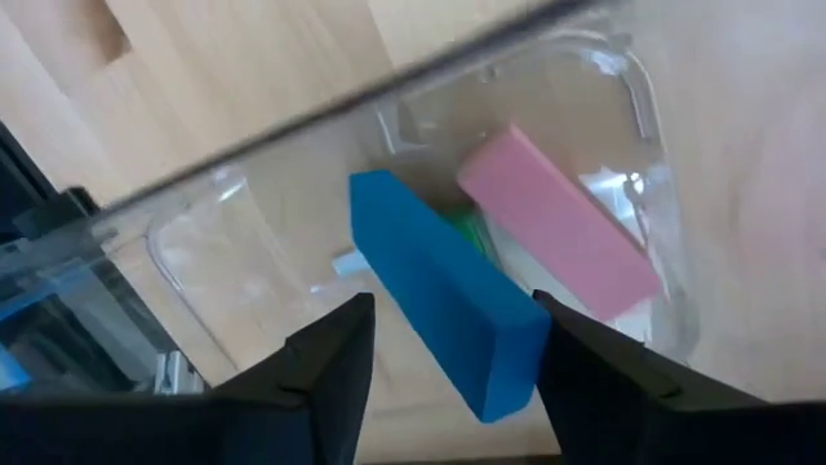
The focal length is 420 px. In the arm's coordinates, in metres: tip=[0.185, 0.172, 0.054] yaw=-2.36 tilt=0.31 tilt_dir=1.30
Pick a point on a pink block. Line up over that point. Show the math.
Pink block: pixel (554, 226)
Where the gripper would land: (484, 213)
Offset right in the picture ≈ 0.024 m
Offset up in the picture ≈ 0.006 m, ignoring height (the point only appears below the landing spot because of the viewpoint)
Picture right, in the arm's axes = (cos(yaw), sin(yaw)) = (cos(-2.36), sin(-2.36)) = (-0.710, -0.704)
Picture up, in the arm's axes = (-sin(yaw), cos(yaw)) = (0.704, -0.710)
Move = offset right × picture right + offset up × picture up = 0.024 × (-0.710, -0.704) + 0.006 × (0.704, -0.710) = (-0.013, -0.021) m
Target = tip + move = (0.185, 0.172) + (-0.013, -0.021) = (0.172, 0.151) m
Length of the move = √((-0.013)² + (-0.021)²) = 0.025 m
Lined up before the move (within 0.02 m)? 0.025 ≥ 0.02, so no
